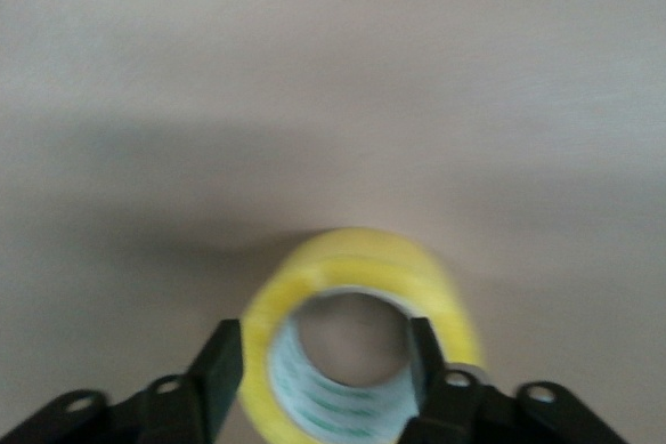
Q: Where's the tape relative to the claw, left or right?
A: Confirmed: left.
Q: How much more must the gripper move forward for its fingers to be level with the tape?
A: 4.2 cm in the pointing direction.
